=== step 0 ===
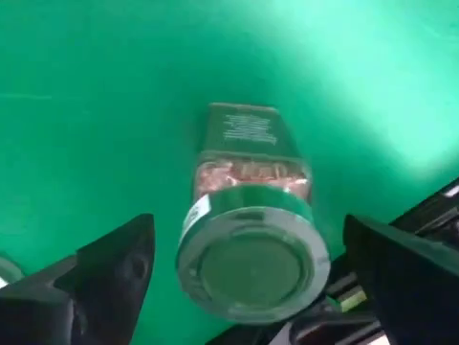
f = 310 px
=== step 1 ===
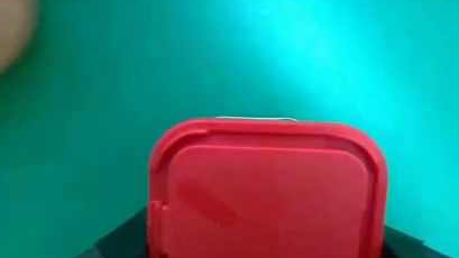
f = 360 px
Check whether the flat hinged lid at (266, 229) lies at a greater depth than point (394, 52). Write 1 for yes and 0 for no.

0

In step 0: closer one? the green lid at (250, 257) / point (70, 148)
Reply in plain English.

Depth-wise, of the green lid at (250, 257) and point (70, 148), the nearer is the green lid at (250, 257).

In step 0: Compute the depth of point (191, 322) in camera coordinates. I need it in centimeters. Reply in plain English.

Point (191, 322) is at a depth of 25.9 cm.

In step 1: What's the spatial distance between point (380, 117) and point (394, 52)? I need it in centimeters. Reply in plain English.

The actual distance between point (380, 117) and point (394, 52) is close to 2.8 cm.

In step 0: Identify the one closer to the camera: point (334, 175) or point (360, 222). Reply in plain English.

Out of point (334, 175) and point (360, 222), closest to the camera is point (360, 222).

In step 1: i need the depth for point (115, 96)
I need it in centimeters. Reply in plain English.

The depth of point (115, 96) is 17.3 cm.

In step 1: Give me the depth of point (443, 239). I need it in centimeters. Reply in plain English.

The depth at point (443, 239) is 15.9 cm.

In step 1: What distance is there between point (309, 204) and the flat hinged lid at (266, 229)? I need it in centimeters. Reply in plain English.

The straight-line distance between point (309, 204) and the flat hinged lid at (266, 229) is 1.0 cm.

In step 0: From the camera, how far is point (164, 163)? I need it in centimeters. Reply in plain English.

From the look of it, point (164, 163) is 19.3 cm from the camera.

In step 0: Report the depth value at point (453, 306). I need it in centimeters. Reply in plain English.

The depth at point (453, 306) is 6.6 cm.

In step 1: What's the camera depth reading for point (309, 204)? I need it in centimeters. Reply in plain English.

The range from the camera to point (309, 204) is 7.2 cm.

